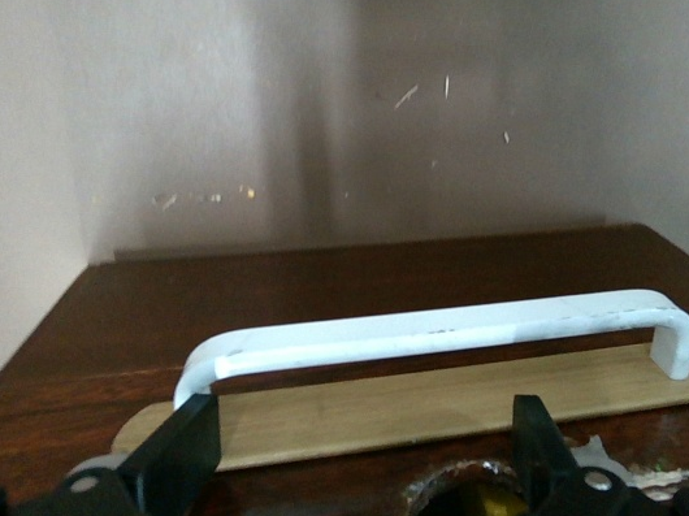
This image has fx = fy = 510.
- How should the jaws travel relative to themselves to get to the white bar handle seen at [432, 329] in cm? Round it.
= 2 to the right, then 3 up, then 0 back
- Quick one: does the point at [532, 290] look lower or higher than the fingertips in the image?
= higher
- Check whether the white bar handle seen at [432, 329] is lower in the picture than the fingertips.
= no
